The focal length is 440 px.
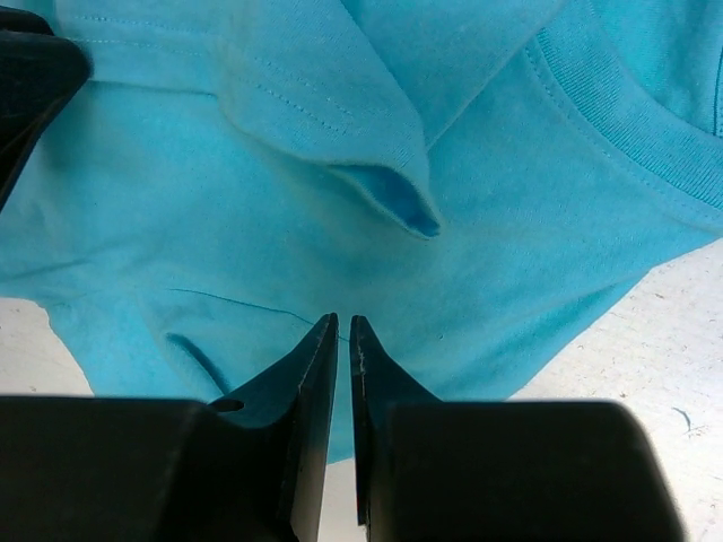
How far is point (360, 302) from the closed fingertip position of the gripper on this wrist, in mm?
26

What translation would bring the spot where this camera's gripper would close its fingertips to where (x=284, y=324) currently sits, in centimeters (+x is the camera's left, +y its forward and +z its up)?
(2.6, 3.4, -0.3)

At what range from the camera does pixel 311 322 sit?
18.2cm

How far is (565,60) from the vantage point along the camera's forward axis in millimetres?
129

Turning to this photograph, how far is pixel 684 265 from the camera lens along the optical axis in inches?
5.99

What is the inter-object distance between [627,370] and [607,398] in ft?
0.048

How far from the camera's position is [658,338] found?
6.42 inches

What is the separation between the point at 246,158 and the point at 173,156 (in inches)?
1.11

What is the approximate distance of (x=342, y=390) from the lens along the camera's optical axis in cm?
19.4

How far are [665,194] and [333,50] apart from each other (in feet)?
0.357

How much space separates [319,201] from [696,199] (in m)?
0.120

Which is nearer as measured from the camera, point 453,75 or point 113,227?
point 453,75

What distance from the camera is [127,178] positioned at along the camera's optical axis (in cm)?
16.7

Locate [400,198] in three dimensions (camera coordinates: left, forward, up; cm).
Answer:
(-1.3, 14.5, 2.6)

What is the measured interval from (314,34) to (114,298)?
144mm

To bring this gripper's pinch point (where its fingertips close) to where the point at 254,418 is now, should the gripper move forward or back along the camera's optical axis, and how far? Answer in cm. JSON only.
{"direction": "back", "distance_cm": 8.2}

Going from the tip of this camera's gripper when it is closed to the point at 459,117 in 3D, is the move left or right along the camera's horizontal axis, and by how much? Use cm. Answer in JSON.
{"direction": "right", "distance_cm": 3.7}

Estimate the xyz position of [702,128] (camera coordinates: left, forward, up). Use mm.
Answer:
(-100, 128, 44)

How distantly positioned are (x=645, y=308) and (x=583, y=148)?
0.066 meters

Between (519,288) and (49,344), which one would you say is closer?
(519,288)

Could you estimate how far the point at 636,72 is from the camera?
0.417 ft

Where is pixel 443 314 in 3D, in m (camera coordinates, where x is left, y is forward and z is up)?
(-0.031, 0.170, -0.014)

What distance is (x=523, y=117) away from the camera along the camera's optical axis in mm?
138

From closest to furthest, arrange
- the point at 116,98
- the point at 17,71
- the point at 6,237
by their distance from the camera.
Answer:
the point at 17,71 → the point at 116,98 → the point at 6,237

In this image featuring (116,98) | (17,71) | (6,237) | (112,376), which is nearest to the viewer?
(17,71)

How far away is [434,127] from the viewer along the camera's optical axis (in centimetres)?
13.5

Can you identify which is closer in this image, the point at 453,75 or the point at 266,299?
the point at 453,75
